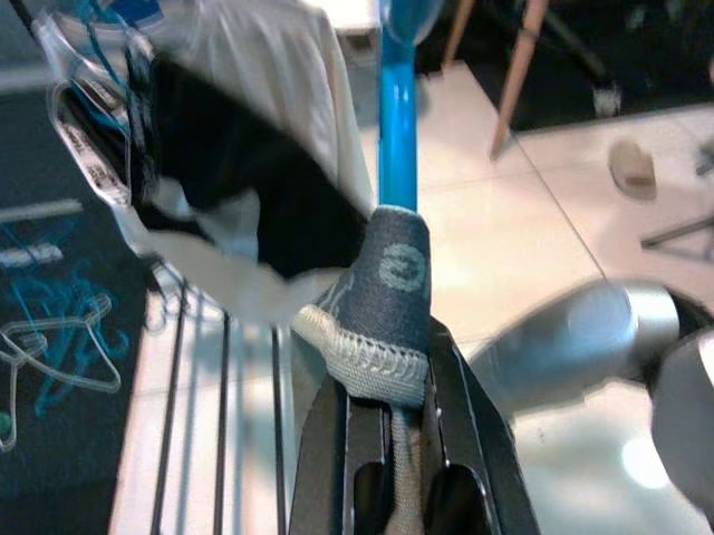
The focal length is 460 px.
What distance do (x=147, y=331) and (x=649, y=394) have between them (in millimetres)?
1160

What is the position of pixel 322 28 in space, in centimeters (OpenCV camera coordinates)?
(-4.5, -27.7, 52.9)

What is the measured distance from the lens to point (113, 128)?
40.0 centimetres

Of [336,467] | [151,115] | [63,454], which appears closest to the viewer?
[336,467]

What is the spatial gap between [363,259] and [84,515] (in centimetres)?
107.3

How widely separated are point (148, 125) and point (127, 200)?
73mm

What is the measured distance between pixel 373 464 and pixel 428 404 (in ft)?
0.048

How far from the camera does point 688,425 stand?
313 mm

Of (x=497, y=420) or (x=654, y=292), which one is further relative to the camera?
(x=654, y=292)

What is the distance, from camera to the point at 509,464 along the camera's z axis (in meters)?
0.066

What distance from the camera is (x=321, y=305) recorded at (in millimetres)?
94

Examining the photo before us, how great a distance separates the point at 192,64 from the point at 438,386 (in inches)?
19.05

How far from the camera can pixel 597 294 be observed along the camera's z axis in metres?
0.413

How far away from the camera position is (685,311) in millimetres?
385

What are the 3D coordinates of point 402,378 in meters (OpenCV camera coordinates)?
(0.007, 0.019, 0.077)

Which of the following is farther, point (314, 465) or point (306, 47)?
point (306, 47)

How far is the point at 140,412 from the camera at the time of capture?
103.7 cm

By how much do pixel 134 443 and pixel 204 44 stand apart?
864 mm

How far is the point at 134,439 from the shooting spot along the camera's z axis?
990 millimetres

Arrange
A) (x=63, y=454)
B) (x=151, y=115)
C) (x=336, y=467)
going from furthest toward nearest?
(x=63, y=454) > (x=151, y=115) > (x=336, y=467)

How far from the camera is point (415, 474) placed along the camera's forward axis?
7.3 centimetres

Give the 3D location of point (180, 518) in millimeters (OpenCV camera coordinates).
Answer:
(-345, 479, 865)
